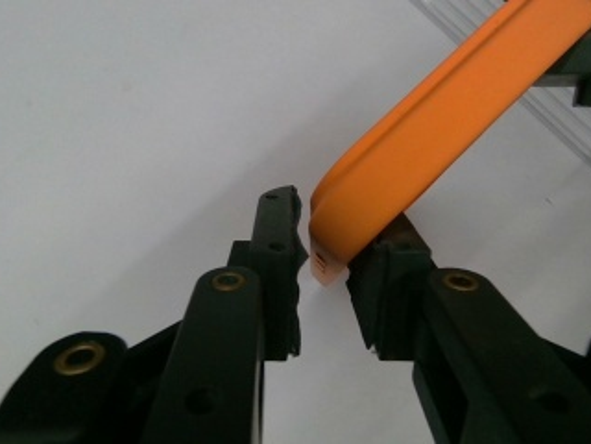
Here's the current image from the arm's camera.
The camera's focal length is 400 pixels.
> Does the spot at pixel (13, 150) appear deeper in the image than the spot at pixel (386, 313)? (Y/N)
Y.
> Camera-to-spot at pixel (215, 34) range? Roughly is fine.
269 millimetres.
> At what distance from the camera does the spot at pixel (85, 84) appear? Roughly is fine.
262 millimetres.
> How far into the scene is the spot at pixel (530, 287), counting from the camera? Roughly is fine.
234 millimetres.
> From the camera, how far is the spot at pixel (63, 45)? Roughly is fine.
268 millimetres.
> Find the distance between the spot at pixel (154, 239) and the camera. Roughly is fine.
240 millimetres.
